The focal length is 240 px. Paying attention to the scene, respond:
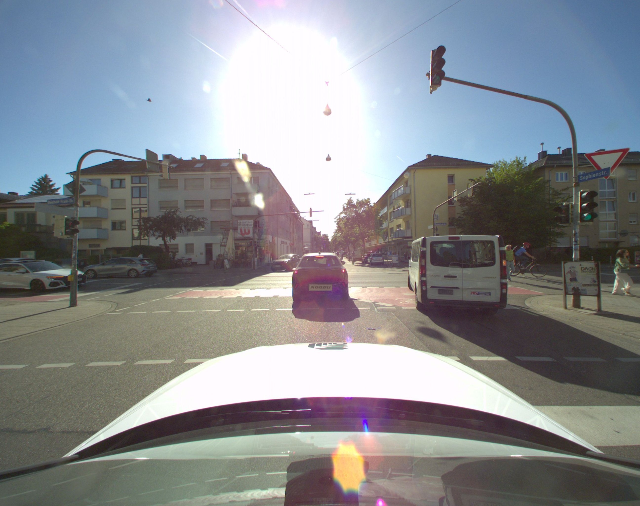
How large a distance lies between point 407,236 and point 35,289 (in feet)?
104

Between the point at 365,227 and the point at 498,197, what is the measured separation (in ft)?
56.1

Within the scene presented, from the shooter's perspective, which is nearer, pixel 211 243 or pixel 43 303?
pixel 43 303

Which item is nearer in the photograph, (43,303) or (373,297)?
(373,297)

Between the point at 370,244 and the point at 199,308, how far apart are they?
5355cm

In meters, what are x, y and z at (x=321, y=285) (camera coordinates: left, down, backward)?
(0.09, 0.99, -7.12)

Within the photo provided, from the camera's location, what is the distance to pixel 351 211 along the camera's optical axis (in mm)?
39004

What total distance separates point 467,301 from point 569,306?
379 centimetres

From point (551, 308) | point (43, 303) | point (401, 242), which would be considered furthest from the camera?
point (401, 242)

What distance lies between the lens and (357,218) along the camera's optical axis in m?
37.8

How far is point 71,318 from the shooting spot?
6305mm

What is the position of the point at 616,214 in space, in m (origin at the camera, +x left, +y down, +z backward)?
(-36.83, -4.56, -30.18)

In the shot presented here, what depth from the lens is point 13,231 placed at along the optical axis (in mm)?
26218

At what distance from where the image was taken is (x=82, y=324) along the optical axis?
227 inches

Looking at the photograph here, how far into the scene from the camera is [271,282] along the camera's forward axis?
12.1 m

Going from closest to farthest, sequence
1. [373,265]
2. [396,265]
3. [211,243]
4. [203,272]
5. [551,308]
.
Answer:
1. [551,308]
2. [203,272]
3. [396,265]
4. [373,265]
5. [211,243]

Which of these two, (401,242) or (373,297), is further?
(401,242)

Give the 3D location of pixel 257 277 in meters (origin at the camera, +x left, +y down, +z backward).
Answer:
(4.12, 1.60, -14.75)

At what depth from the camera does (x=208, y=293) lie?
965 centimetres

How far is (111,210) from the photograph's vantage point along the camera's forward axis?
31551 millimetres

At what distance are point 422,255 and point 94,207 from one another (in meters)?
42.3

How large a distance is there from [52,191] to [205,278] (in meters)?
88.8

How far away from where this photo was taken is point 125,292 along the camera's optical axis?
35.0ft
